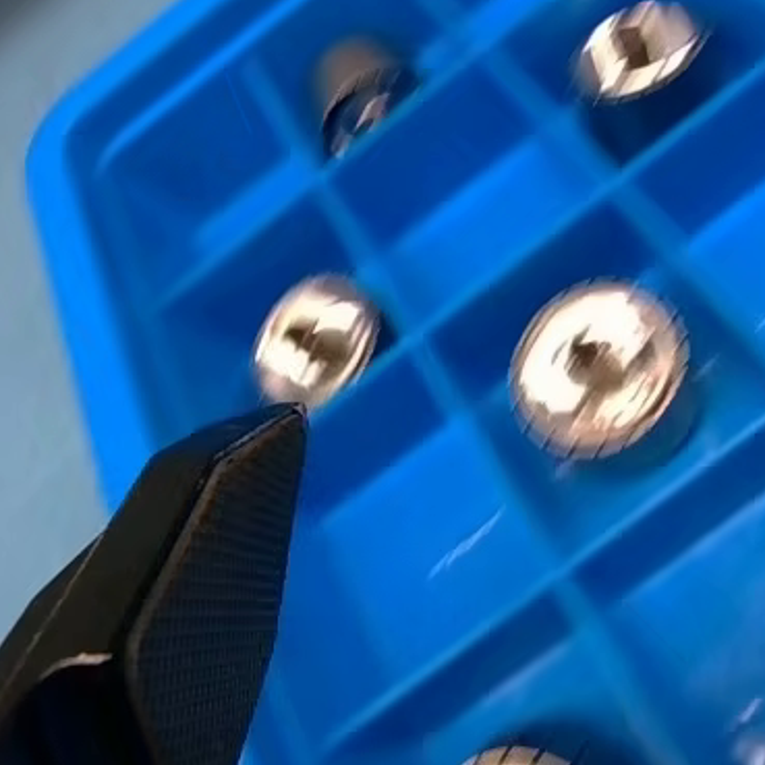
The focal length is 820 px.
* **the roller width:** 37 mm
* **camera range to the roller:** 162 mm
